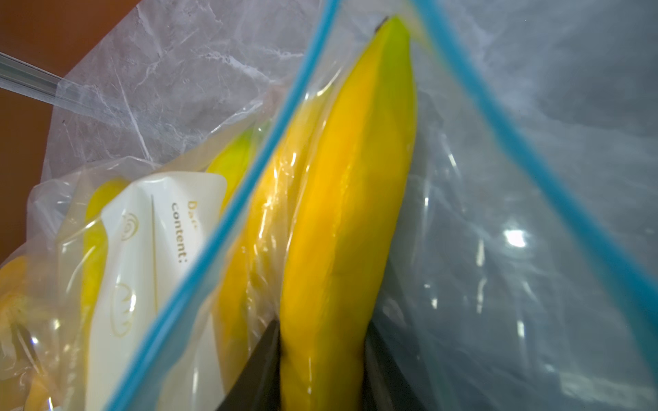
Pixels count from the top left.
Q1. In a camera frame with z pointing forward, is the z-offset from the white label at pixel column 161, row 219 to the banana at pixel column 350, row 201 positive or negative?
A1. Negative

Q2. From the camera's view, the banana at pixel column 350, row 201 is not on which side of the blue zip strip at pixel column 524, row 159: right or left?
A2. Right

Q3. Fill the blank with right or left so the sentence is incorrect for the camera view: 'The gripper is not to the ___ of the white label at pixel column 161, row 219.'
A3. Right

Q4. First claim: the banana at pixel column 350, row 201 is nearer the camera than the white label at pixel column 161, row 219. Second claim: the white label at pixel column 161, row 219 is nearer the camera than the banana at pixel column 350, row 201. Which is true, the second claim or the first claim?
A4. The first claim

Q5. If the arm on the image's right takes whichever of the two is further right, which does it take, the white label at pixel column 161, row 219 or the banana at pixel column 350, row 201?
A5. The banana

